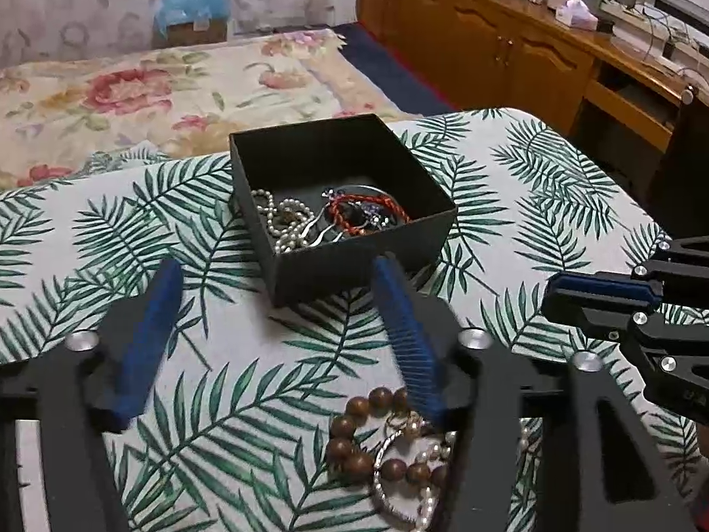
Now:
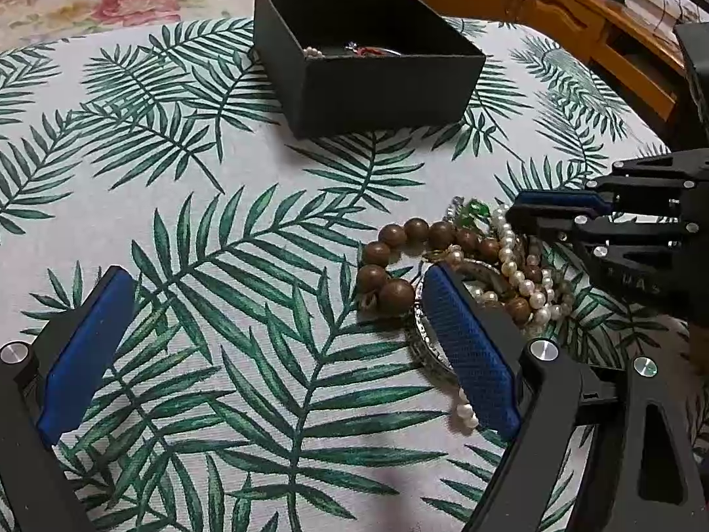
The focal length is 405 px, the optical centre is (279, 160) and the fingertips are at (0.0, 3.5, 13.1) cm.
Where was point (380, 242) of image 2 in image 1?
[346, 415]
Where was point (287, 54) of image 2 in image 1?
[259, 233]
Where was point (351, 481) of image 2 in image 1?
out of view
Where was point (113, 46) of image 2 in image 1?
[100, 197]
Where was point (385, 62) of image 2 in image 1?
[353, 240]
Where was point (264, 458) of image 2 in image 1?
out of view
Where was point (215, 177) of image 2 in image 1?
[203, 355]
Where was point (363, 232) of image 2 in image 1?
[334, 401]
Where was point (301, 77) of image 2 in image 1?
[273, 265]
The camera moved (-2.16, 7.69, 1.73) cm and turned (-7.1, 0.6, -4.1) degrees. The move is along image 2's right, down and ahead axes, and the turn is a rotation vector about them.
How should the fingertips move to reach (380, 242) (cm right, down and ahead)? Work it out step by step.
Same point in image 1: (346, 415)
Lens distortion: too large to triangulate
Depth: about 18.0 cm
Right of the camera: about 4.6 cm
Down from the camera: about 3.8 cm
Offset = (right, down, depth) - fingertips = (4.6, 3.8, 18.0) - (0.0, 3.5, 13.1) = (4.6, 0.3, 4.9) cm
Between the fingers? no
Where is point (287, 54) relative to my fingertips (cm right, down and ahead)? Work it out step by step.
Same point in image 1: (259, 233)
Lens distortion: small
Without the rotation = (259, 233) rotated by (7.1, -0.6, 4.1) degrees = (252, 180)
Disparity in y = 180 - 54 = 126 px
Pixels from centre = 180 - 160 = 20 px
Depth = (focal length * move down - pixels from centre * move ahead) / disparity = (405 * 7.69 - 20 * 1.73) / 126 = (3114.45 - 34.6) / 126 = 3079.85 / 126 = 24.4 cm
Right of the camera = (x - centre x) * depth / focal length = (287 - 279) * 24.4 / 405 = 0.5 cm
Down from the camera = (y - centre y) * depth / focal length = (54 - 160) * 24.4 / 405 = -6.4 cm
Offset = (right, down, depth) - fingertips = (0.5, -6.4, 24.4) - (0.0, 3.5, 13.1) = (0.5, -9.9, 11.3) cm
Between the fingers? no
